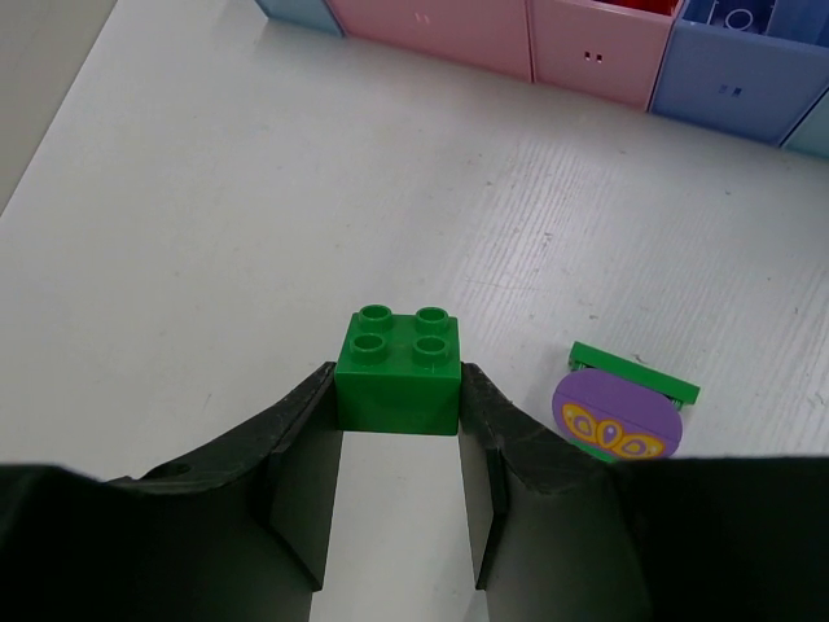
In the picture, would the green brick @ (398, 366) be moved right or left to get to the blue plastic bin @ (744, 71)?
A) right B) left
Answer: A
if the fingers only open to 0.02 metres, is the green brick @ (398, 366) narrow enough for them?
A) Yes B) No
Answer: B
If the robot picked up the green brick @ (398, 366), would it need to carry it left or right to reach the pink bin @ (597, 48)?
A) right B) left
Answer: A
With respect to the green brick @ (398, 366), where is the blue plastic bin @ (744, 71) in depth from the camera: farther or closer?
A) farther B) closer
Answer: A
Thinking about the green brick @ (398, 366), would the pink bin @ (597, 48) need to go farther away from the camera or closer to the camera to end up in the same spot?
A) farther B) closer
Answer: B
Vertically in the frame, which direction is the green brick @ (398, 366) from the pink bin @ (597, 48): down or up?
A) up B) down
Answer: B
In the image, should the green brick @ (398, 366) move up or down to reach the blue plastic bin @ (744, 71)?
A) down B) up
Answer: B
